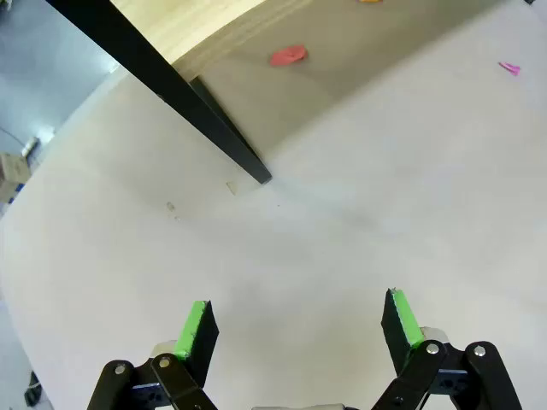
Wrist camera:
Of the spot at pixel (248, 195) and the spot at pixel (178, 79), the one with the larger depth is the spot at pixel (248, 195).
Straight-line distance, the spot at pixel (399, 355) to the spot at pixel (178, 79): 13.8cm.
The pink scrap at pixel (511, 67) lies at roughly 22.1cm from the camera.
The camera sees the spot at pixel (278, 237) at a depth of 24.5cm.
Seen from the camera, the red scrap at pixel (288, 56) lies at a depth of 26.3cm.
